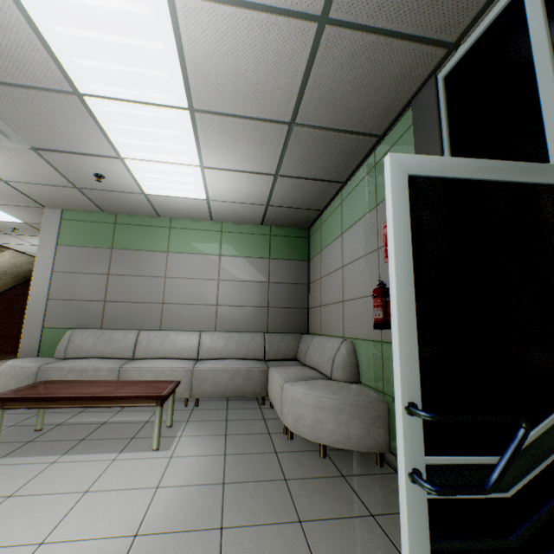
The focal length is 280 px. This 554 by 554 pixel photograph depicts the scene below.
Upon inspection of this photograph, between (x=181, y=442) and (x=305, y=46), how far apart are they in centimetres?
378

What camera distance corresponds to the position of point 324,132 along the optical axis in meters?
2.96

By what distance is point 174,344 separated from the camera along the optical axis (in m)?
4.89

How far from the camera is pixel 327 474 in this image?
2.37 metres

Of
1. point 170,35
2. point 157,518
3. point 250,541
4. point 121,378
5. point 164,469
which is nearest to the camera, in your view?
point 250,541

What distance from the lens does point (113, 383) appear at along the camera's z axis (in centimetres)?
328

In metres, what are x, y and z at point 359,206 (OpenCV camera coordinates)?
(1.06, -0.91, 3.57)

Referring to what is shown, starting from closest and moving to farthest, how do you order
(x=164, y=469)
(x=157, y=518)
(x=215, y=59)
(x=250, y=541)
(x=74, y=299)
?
(x=250, y=541) < (x=157, y=518) < (x=215, y=59) < (x=164, y=469) < (x=74, y=299)

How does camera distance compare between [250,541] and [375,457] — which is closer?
[250,541]

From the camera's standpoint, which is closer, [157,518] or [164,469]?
[157,518]

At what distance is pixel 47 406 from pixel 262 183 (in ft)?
11.7

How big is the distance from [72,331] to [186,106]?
425 cm

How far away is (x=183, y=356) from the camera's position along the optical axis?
191 inches

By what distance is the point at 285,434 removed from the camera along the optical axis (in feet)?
10.6

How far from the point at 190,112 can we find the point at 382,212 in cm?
222

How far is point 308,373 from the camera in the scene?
12.0 ft

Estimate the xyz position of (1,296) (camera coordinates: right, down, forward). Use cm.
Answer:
(-1000, 71, 1005)

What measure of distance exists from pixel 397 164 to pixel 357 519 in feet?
7.15

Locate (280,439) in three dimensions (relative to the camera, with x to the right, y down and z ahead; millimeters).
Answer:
(34, 1812, 3092)

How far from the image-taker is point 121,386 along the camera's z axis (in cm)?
312

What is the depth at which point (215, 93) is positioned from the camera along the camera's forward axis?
250 centimetres

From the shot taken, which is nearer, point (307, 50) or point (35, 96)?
point (307, 50)

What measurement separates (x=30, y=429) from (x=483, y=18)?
561 centimetres
